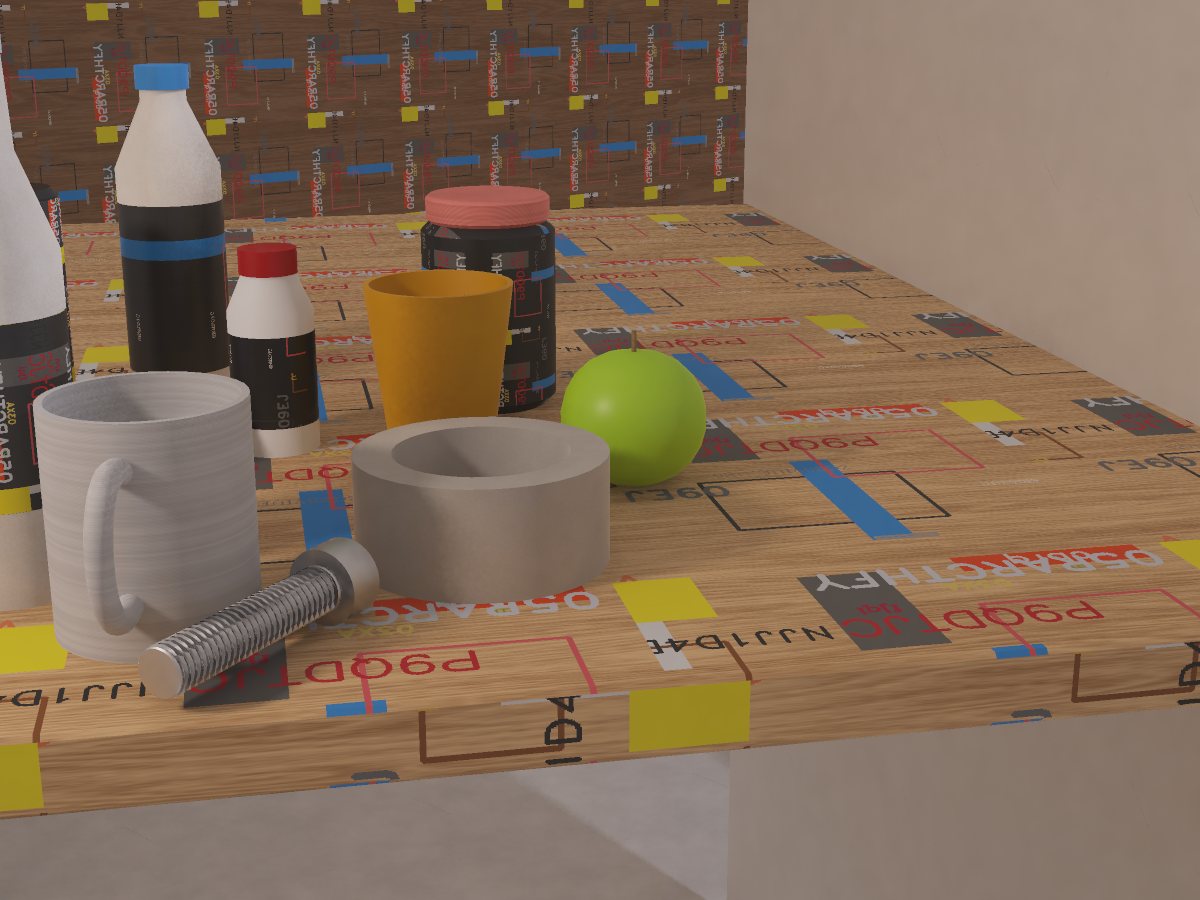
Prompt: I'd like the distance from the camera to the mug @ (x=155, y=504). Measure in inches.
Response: Roughly 24.0 inches.

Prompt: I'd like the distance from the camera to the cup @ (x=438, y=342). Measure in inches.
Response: Roughly 33.0 inches.

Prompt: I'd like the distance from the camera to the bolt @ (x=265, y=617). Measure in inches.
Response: Roughly 24.2 inches.

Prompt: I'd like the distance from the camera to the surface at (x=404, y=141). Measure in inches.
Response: Roughly 191.7 inches.

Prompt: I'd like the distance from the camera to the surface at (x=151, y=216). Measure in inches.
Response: Roughly 37.7 inches.

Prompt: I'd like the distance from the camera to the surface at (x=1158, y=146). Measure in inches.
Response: Roughly 37.8 inches.

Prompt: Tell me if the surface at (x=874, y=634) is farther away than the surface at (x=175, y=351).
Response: No.

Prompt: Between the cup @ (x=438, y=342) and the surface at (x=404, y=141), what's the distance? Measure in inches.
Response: Roughly 163.1 inches.

